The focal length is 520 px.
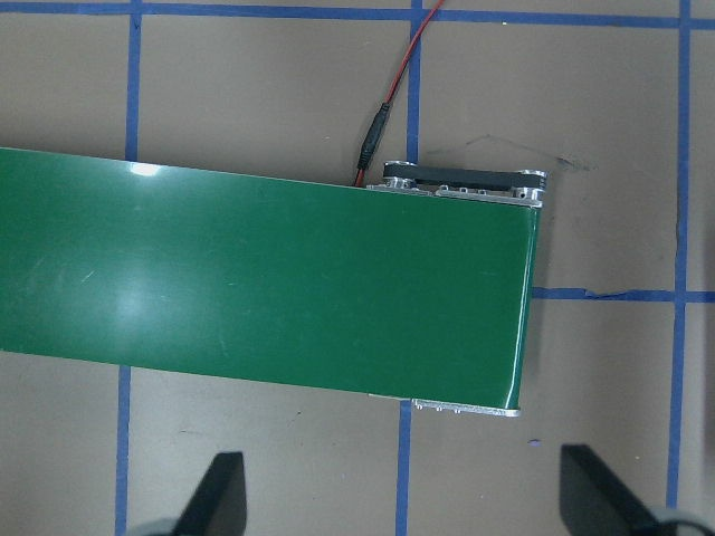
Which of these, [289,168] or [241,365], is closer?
[241,365]

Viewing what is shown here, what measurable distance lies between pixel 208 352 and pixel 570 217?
32.0 centimetres

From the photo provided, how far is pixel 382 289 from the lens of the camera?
38.2cm

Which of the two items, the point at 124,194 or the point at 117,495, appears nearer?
the point at 124,194

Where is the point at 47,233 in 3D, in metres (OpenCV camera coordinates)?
(-0.235, -0.023, 0.383)

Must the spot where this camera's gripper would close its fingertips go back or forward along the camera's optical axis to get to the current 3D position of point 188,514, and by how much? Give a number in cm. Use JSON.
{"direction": "back", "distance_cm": 4.8}

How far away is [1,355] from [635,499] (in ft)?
1.642

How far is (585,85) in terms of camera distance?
0.447 m

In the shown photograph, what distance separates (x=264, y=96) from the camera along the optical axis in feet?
1.455

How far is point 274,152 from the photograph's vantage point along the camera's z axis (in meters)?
0.444

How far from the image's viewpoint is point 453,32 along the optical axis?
0.445m

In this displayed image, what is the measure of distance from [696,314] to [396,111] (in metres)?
0.317

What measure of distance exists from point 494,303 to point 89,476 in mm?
374

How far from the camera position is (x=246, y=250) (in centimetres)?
38.2

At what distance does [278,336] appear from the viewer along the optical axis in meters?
0.382

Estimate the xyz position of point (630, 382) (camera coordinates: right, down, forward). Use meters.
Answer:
(0.233, 0.103, 0.451)

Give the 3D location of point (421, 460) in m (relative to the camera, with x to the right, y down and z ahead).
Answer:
(0.050, 0.170, 0.449)

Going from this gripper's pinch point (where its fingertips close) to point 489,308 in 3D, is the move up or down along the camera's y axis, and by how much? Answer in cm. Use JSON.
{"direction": "up", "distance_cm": 2.8}

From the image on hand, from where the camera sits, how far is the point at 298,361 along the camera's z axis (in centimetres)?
38.2

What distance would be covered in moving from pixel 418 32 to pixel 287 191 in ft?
0.617

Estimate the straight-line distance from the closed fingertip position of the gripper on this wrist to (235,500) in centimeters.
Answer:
5.1

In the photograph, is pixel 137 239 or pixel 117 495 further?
pixel 117 495

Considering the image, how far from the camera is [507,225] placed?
0.379 m

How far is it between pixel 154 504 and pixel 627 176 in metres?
0.500

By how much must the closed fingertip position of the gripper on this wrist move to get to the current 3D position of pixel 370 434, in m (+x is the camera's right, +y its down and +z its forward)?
(-0.005, 0.088, 0.288)
